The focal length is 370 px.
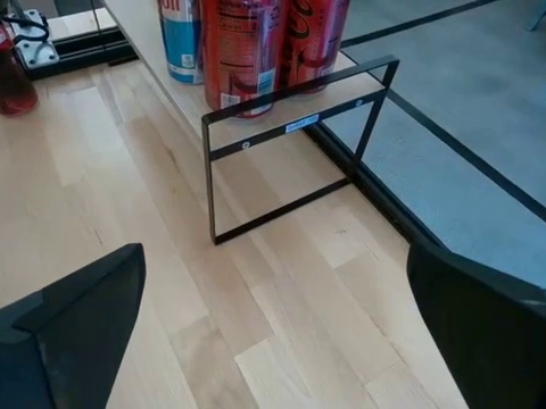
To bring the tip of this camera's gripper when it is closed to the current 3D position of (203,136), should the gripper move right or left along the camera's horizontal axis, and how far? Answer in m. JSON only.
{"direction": "left", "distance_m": 0.058}

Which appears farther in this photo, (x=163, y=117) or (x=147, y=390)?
(x=163, y=117)

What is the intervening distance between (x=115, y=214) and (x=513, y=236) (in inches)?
64.50

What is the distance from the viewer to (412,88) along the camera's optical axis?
2.193m

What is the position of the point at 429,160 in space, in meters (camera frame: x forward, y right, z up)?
(1.809, 0.731, 0.207)

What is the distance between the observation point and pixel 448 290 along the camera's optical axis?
93mm

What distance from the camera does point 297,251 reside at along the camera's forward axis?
429 mm

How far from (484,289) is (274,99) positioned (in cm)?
25.4

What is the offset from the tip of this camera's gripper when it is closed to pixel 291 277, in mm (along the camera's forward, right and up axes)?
(298, 18, -62)

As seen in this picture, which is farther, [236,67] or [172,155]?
[172,155]

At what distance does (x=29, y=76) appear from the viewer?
0.564 m

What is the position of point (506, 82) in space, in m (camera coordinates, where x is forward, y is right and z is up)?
(2.316, 1.387, 0.730)

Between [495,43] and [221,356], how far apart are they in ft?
9.792

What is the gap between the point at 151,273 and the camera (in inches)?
15.45

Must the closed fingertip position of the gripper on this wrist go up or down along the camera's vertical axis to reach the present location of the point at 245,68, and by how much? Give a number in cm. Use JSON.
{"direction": "up", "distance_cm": 12.4}

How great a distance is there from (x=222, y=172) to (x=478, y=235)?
1408mm

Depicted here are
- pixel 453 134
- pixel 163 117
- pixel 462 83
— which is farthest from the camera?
pixel 462 83

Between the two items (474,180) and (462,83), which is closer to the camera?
(474,180)

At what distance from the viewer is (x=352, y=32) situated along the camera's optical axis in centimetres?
263.9

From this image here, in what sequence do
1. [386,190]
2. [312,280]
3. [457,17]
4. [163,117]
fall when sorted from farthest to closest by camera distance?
[457,17]
[163,117]
[386,190]
[312,280]

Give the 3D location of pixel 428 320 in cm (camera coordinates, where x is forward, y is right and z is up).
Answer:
(10.2, 4.1, -3.1)

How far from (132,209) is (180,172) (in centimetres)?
8.2

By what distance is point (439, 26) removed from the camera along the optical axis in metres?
2.704

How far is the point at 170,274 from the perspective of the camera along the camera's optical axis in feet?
1.293

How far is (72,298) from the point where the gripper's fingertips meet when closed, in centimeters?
5.7

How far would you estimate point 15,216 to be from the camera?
16.36 inches

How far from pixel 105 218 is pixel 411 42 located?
2653 mm
